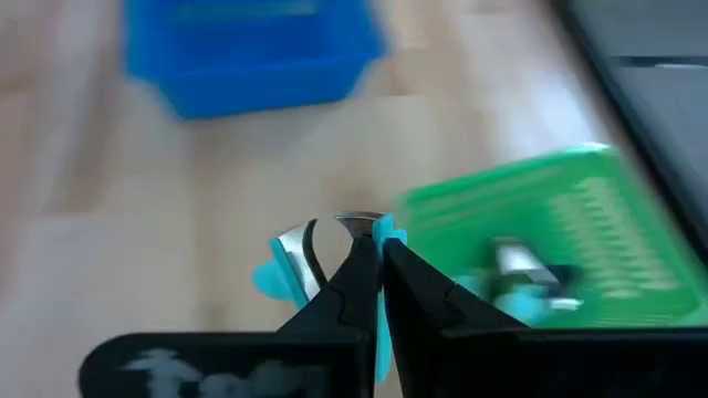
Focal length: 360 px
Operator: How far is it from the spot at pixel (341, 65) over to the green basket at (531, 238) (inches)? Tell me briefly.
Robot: Just about 6.9 inches.
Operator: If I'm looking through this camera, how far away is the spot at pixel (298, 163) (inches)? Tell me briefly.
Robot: I'd estimate 9.9 inches.
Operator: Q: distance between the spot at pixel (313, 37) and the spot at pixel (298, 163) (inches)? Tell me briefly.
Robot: Around 4.7 inches.
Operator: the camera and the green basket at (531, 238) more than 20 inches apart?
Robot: No
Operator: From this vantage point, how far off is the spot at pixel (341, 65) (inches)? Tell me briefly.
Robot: Roughly 9.0 inches from the viewpoint.
